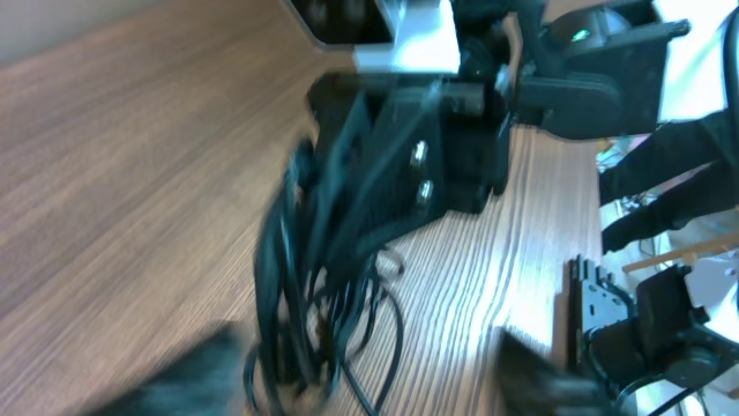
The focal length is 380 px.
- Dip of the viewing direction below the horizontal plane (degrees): 50°
